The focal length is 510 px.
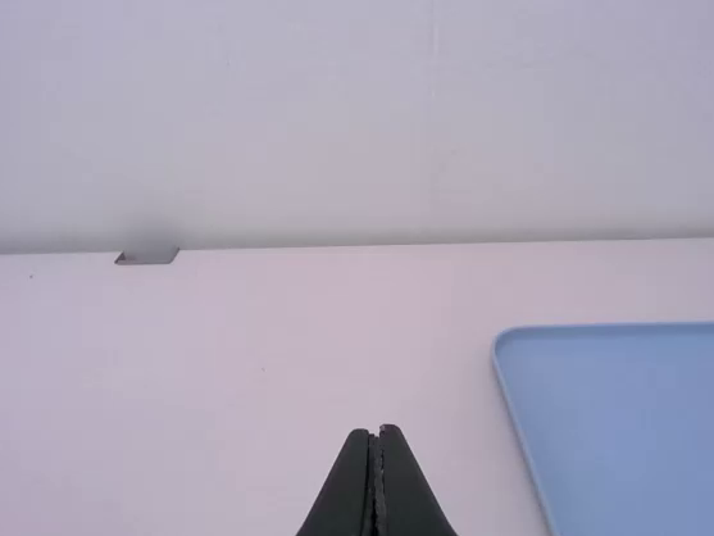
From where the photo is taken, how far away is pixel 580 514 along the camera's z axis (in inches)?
11.17

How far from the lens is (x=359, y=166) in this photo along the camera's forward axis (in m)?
0.57

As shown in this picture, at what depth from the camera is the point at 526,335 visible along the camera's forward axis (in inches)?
16.62

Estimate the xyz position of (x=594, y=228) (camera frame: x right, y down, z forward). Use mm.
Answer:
(288, -47, 601)

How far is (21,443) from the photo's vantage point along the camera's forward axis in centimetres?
35.0

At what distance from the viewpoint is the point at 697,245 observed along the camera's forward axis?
0.57 meters

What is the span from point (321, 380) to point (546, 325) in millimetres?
196

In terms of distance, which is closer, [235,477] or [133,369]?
[235,477]

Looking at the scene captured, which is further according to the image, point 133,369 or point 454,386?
point 133,369

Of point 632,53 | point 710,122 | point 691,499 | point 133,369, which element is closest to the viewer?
point 691,499

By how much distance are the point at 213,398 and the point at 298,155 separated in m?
0.29

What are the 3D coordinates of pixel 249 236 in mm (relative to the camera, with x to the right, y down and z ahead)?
(-129, -38, 609)

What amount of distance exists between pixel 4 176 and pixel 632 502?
0.67 metres

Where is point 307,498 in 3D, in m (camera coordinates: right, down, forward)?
(-0.031, 0.141, 0.306)

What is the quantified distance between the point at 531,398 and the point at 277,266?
0.989 ft

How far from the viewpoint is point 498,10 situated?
0.49 meters

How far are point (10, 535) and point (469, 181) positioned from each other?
502mm

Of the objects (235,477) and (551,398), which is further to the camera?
(551,398)

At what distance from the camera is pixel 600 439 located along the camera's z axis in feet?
1.08

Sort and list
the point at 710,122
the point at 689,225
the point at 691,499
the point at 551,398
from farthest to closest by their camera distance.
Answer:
1. the point at 689,225
2. the point at 710,122
3. the point at 551,398
4. the point at 691,499

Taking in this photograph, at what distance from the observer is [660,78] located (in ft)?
1.68

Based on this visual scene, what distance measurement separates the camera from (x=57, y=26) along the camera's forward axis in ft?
1.63

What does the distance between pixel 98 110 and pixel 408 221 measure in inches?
14.10
